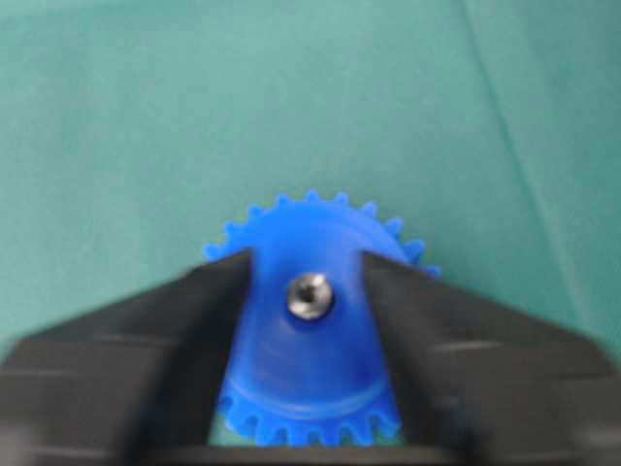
Which is further into the scene, the silvery shaft at (308, 295) or the spot at (197, 227)?
Answer:
the spot at (197, 227)
Tell me the distance from the camera to the spot at (128, 234).
Answer:
22.8 cm, roughly.
Between the spot at (410, 134) and the spot at (157, 378), which is further from where the shot was taken?
Answer:
My answer is the spot at (410, 134).
Where along the depth axis is the spot at (409, 228), counting from the camera?
Answer:
The camera is 22.4 cm from the spot at (409, 228).
Need depth of the spot at (292, 112) from the camera.
Answer:
Approximately 24.5 cm.
